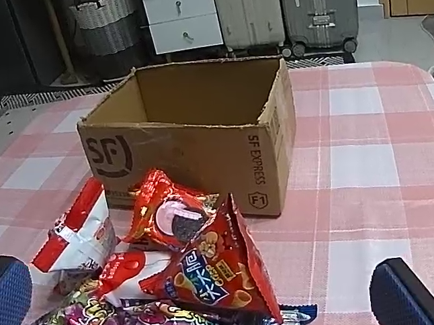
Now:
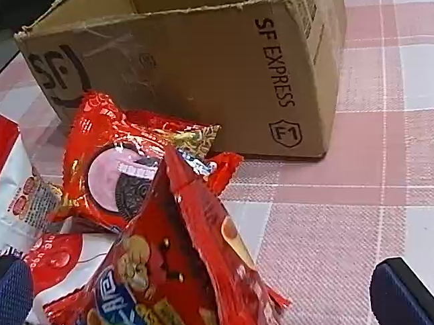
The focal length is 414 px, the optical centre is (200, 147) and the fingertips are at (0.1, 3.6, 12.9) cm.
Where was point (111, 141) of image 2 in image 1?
[169, 197]
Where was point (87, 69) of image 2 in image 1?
[132, 153]
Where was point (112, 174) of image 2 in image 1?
[170, 215]
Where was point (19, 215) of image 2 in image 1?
[99, 240]
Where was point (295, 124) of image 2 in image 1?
[264, 195]
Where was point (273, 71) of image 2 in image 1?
[255, 164]
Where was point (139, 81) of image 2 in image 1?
[169, 164]
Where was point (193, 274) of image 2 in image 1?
[238, 248]
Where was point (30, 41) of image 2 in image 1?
[91, 129]
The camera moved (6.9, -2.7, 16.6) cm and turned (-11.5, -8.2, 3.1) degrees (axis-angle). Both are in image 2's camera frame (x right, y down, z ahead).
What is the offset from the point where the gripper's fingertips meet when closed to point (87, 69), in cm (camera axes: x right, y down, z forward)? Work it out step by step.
Same point in image 1: (132, 153)
Lens distortion: small
Corrected for the turn = (132, 153) rotated by (11.5, 8.2, -3.1) degrees = (190, 71)
Shift in x = 190 - 87 = 103 px
Pixels from centre = 190 - 200 = -10 px
Depth = (focal length × move right - pixels from centre × move ahead) / shift = (414 × 6.9 - (-10) × 16.6) / 103 = (2856.6 - (-166)) / 103 = 3022.6 / 103 = 29.3 cm
Right of the camera ≈ -8.4 cm
Down from the camera ≈ -5.8 cm
Offset = (right, down, depth) - fingertips = (-8.4, -5.8, 29.3) - (0.1, 3.6, 12.9) = (-8.5, -9.4, 16.4) cm
Between the fingers? no
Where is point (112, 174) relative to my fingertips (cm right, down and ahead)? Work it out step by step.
Same point in image 1: (170, 215)
Lens distortion: small
Corrected for the turn = (170, 215) rotated by (11.5, 8.2, -3.1) degrees = (231, 131)
Shift in x = 231 - 112 = 119 px
Pixels from centre = 231 - 200 = 31 px
Depth = (focal length × move right - pixels from centre × move ahead) / shift = (414 × 6.9 - 31 × 16.6) / 119 = (2856.6 - 514.6) / 119 = 2342 / 119 = 19.7 cm
Right of the camera = (x - centre x) × depth / focal length = (112 - 200) × 19.7 / 414 = -4.2 cm
Down from the camera = (y - centre y) × depth / focal length = (174 - 147) × 19.7 / 414 = 1.3 cm
Offset = (right, down, depth) - fingertips = (-4.2, 1.3, 19.7) - (0.1, 3.6, 12.9) = (-4.3, -2.3, 6.8) cm
Between the fingers? no
